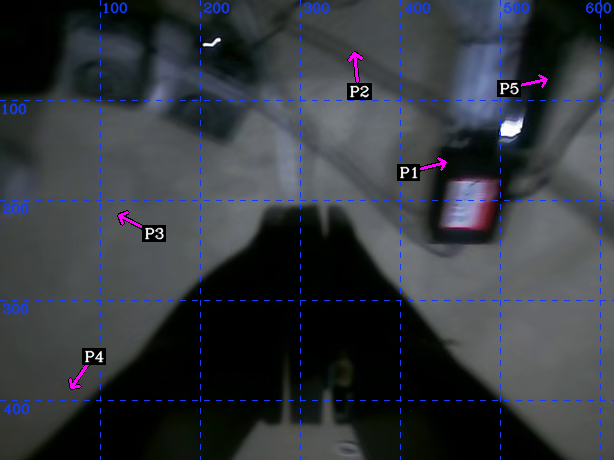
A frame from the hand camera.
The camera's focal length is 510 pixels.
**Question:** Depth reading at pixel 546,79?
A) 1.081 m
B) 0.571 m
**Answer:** B)

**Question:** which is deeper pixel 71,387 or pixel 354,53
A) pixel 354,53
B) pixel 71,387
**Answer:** B)

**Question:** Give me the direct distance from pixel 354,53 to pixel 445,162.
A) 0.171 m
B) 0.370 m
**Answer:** A)

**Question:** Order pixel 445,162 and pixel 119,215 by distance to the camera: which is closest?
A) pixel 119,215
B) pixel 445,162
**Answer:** B)

